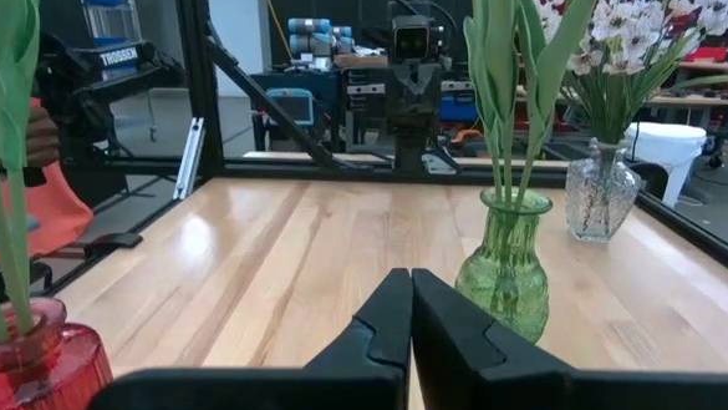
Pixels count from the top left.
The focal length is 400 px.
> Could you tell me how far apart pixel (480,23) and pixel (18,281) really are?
The 3D distance between pixel (480,23) and pixel (18,281) comes to 24.8cm.
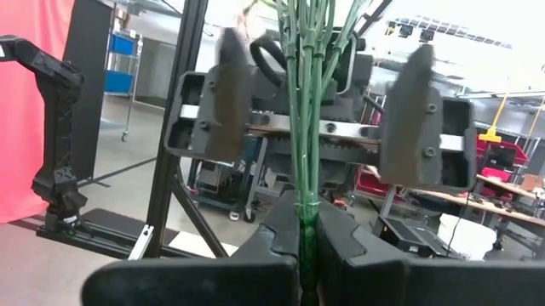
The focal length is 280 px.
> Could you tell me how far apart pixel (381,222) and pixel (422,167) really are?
The 3D distance between pixel (381,222) and pixel (422,167) comes to 249.3cm.
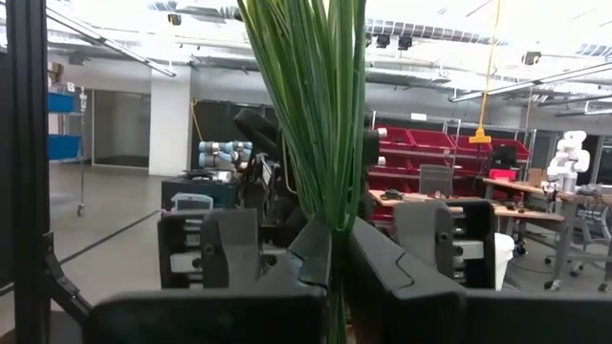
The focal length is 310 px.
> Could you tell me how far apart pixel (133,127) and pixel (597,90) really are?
The 3D distance between pixel (133,127) and pixel (597,90) comes to 738.0cm.
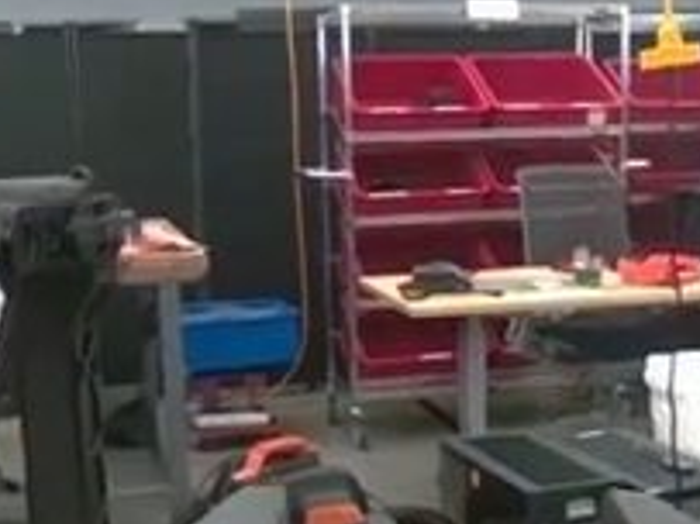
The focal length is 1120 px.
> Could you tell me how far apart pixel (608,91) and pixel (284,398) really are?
The 3D distance between pixel (608,91) and pixel (284,398) comes to 178.8cm.
